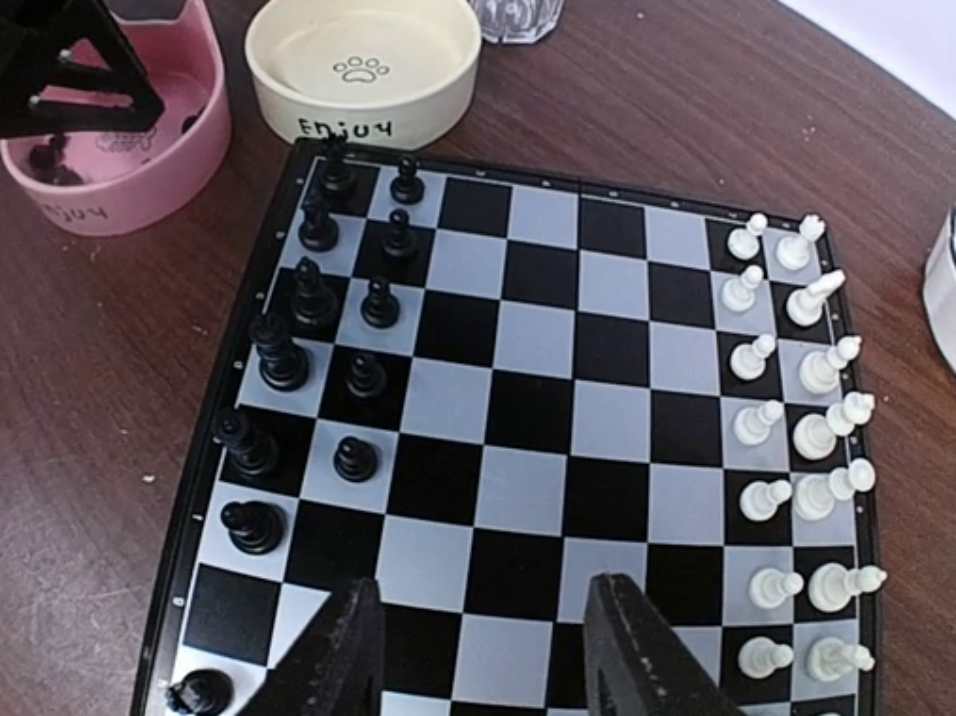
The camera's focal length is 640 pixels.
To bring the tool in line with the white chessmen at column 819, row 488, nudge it right.
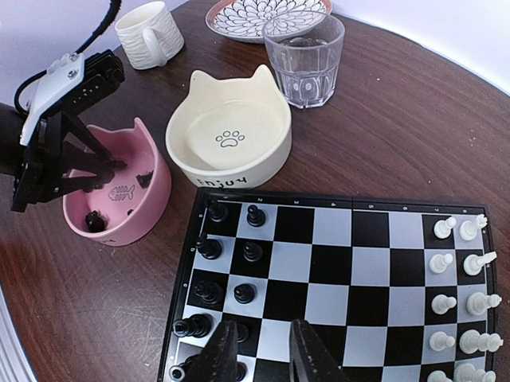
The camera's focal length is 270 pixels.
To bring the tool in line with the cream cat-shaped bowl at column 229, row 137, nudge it left.
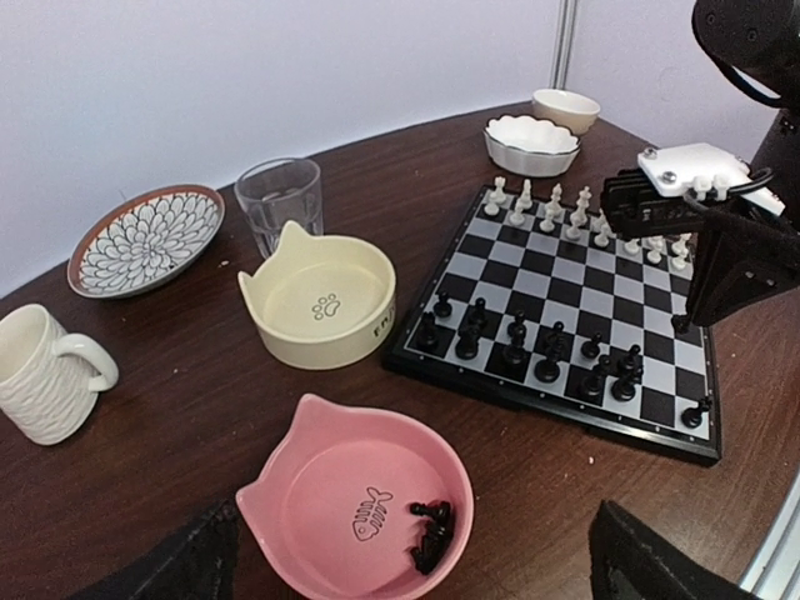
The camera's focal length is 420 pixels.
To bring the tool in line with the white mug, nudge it left.
